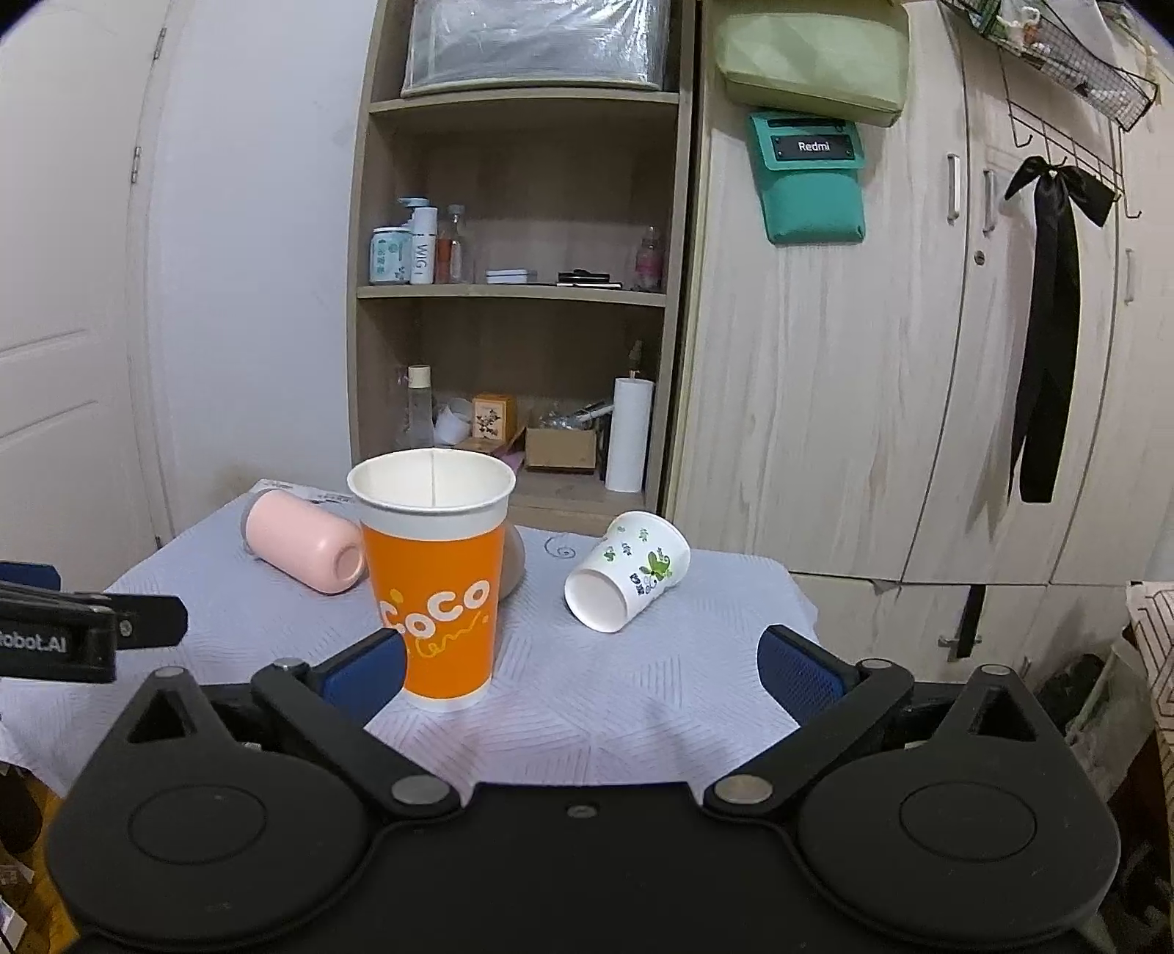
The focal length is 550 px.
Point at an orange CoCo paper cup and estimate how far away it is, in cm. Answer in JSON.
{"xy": [430, 581], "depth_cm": 24.8}
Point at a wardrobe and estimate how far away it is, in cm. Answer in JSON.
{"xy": [845, 409], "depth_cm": 64.4}
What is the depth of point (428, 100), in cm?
59.3
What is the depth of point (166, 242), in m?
0.97
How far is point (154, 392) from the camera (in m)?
1.11
